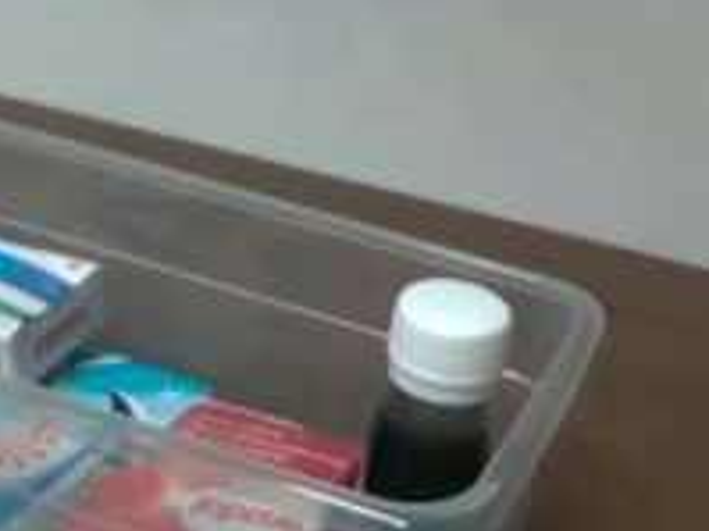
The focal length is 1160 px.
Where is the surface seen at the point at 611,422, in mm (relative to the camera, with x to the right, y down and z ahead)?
(104, 63, 458)

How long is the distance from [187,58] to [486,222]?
0.19 m

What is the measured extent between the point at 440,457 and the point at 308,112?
0.39 meters

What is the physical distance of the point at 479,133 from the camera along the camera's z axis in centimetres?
61.9

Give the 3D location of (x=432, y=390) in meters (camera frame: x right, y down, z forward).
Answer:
(0.020, 0.031, 0.282)

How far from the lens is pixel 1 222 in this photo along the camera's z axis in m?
0.42

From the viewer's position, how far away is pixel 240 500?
0.26m

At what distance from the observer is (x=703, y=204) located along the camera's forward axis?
58.5cm

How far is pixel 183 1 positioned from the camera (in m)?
0.66

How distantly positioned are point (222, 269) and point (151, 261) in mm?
28

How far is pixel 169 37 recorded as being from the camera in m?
0.67

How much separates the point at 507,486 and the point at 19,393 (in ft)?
0.37

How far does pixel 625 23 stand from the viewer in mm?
566

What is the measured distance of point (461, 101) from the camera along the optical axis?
2.020 ft

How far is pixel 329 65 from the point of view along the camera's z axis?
0.64m

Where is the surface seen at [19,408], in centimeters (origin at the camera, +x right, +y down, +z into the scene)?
(-7.5, 3.3, 27.3)
